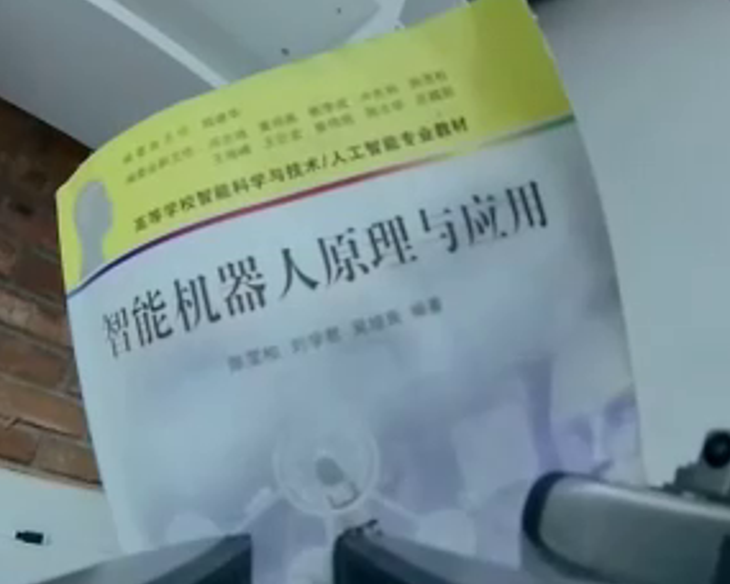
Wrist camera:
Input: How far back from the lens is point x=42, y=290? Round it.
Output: 0.41 m
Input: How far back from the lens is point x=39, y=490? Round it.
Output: 0.34 m
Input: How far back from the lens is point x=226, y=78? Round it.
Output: 0.57 m
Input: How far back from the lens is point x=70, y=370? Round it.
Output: 0.43 m
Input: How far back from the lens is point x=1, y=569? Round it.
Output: 0.22 m
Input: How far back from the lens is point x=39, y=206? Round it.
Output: 0.41 m
